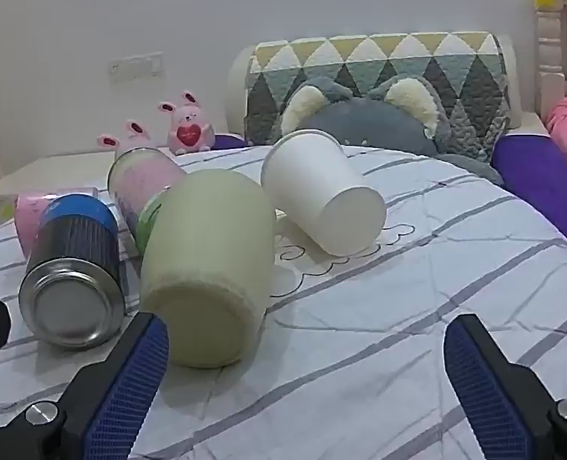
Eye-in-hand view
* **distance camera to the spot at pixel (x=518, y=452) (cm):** 7.0
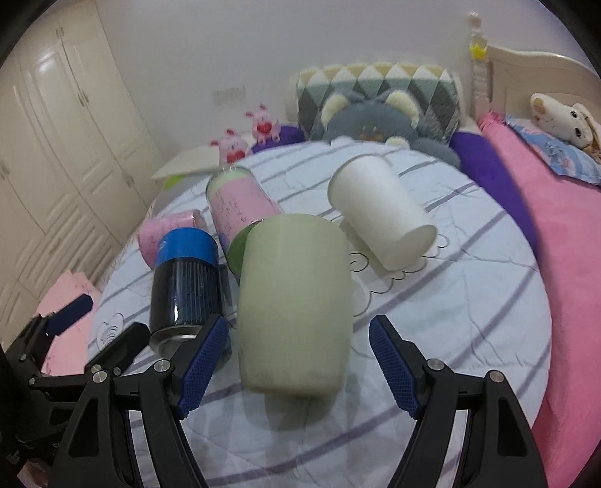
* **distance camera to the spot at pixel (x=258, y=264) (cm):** 13.0
